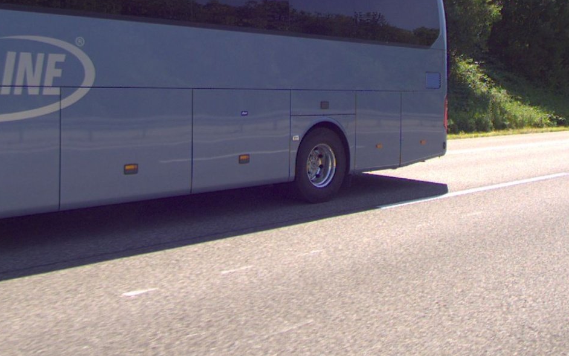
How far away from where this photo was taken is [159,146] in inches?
260

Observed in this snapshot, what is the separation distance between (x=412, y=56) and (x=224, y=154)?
13.3 ft

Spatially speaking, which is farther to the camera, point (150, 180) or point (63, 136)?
point (150, 180)

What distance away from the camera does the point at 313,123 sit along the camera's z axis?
26.9ft

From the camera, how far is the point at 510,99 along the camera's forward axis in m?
32.6

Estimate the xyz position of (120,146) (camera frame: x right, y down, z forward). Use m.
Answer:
(-1.73, -0.32, 6.27)

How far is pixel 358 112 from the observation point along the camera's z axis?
8895 millimetres

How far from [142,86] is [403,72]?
15.5 ft

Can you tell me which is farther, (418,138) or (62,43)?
(418,138)

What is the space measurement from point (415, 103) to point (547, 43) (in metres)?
34.5

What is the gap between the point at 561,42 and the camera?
37.5 m

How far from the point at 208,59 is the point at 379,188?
12.8 feet

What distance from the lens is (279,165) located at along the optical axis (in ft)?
25.8

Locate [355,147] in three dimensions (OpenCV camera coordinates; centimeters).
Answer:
(104, -44, 893)

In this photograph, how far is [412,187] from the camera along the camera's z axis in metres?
9.78

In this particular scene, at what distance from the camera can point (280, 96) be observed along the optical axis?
25.5 ft

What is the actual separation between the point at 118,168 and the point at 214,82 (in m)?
1.54

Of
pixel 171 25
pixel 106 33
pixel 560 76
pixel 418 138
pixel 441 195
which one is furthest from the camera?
pixel 560 76

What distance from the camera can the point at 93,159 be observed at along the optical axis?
6.06 metres

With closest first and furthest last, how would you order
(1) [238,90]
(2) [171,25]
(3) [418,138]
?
(2) [171,25]
(1) [238,90]
(3) [418,138]

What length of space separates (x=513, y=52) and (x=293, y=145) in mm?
34827

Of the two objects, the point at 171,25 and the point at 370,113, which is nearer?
the point at 171,25

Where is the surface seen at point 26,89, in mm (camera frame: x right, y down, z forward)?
(-2448, -802, 5529)
